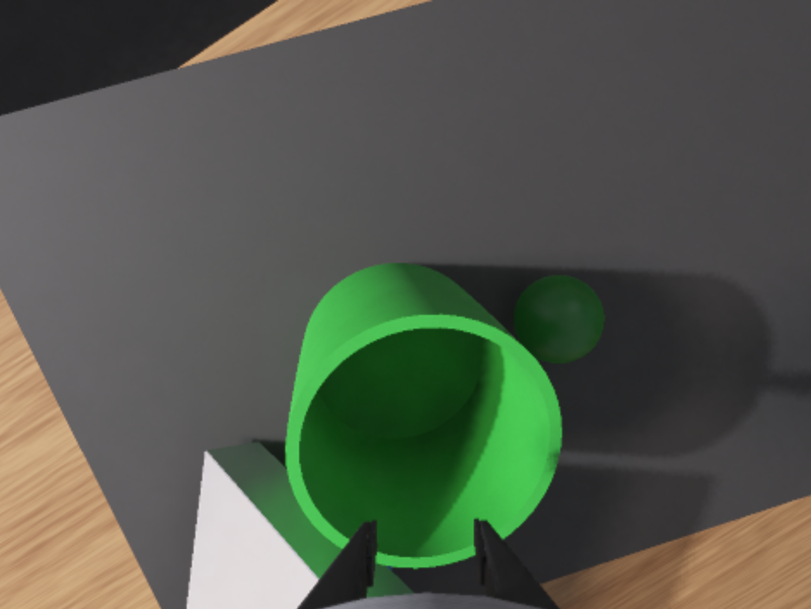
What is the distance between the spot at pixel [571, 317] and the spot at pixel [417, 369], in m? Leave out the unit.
0.078
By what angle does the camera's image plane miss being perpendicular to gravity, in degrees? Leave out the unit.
16
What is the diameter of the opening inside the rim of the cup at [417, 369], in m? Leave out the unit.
0.086
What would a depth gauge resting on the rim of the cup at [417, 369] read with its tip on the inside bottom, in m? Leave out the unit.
0.092
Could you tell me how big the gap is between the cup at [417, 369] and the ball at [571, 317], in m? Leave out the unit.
0.010
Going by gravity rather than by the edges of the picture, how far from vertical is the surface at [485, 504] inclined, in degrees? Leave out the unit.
0
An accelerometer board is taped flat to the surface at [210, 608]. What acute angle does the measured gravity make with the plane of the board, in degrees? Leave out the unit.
33
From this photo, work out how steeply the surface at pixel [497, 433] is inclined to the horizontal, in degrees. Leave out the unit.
89
